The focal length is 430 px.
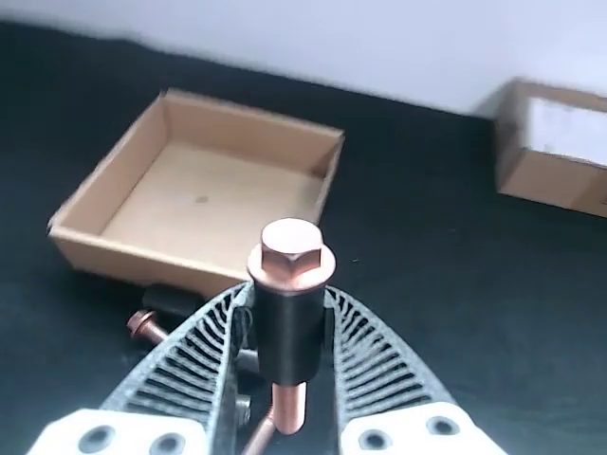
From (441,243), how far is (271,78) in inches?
10.43

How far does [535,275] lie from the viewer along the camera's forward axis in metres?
0.321

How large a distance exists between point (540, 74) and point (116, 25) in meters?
0.448

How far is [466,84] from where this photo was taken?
42.8 cm

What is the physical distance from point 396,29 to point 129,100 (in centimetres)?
27.1

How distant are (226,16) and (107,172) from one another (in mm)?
231

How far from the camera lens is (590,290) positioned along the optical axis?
1.033 feet

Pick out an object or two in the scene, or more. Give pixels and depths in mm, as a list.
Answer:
- box (256,129): 363 mm
- black sleeve (287,327): 113 mm
- bolt (290,254): 104 mm

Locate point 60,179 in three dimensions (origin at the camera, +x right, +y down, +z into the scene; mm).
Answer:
(-199, -35, 362)

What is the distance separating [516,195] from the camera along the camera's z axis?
0.376 m

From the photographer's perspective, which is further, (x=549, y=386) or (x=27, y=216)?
(x=27, y=216)

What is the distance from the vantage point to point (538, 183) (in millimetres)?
360

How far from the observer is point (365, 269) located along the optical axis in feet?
1.036

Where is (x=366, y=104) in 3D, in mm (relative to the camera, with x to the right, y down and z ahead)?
(71, -122, 454)

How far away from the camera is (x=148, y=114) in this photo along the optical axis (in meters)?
0.350

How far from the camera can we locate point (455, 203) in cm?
36.6

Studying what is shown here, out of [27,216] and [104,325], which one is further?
[27,216]

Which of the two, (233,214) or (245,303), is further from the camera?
(233,214)
